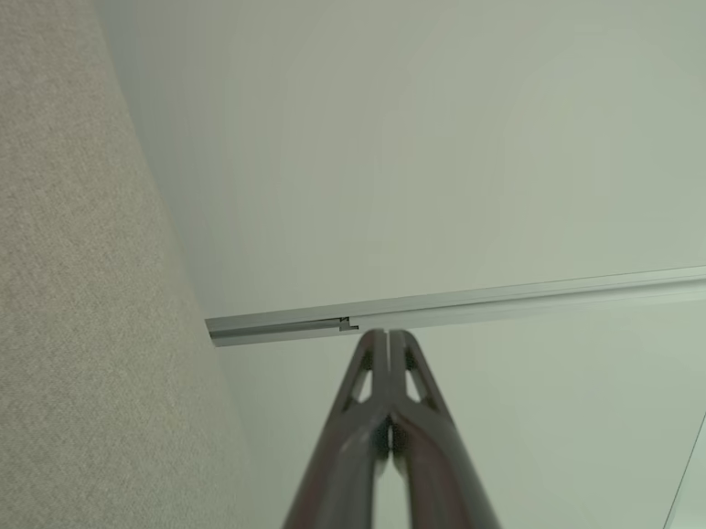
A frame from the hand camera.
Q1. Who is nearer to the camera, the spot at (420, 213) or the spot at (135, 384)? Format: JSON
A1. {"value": "spot at (135, 384)"}

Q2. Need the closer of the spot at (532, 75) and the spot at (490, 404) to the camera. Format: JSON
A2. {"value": "spot at (532, 75)"}

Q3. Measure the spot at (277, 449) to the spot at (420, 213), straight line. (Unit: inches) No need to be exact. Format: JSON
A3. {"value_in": 23}

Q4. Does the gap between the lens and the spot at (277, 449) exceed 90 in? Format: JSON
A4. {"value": false}

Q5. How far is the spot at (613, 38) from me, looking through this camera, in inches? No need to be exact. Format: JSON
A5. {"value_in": 23}

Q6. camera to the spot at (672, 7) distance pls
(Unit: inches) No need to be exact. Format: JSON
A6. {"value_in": 23}

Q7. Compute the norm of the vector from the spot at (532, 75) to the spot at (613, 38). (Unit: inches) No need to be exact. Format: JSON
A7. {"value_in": 5}

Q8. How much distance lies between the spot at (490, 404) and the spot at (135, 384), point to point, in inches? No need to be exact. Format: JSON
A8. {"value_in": 30}

